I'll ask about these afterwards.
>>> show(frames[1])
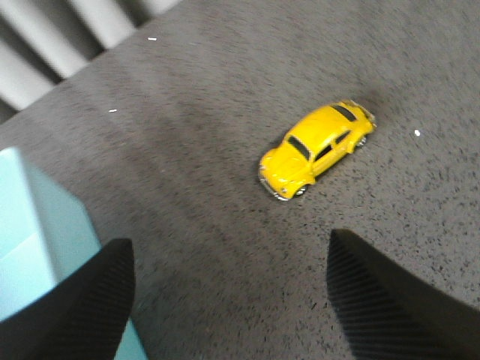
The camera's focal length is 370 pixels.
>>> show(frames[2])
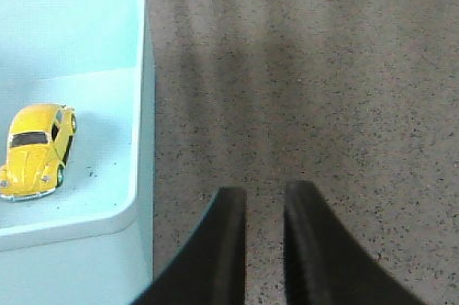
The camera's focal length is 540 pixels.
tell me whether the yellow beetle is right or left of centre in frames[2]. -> left
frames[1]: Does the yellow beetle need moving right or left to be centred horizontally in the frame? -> left
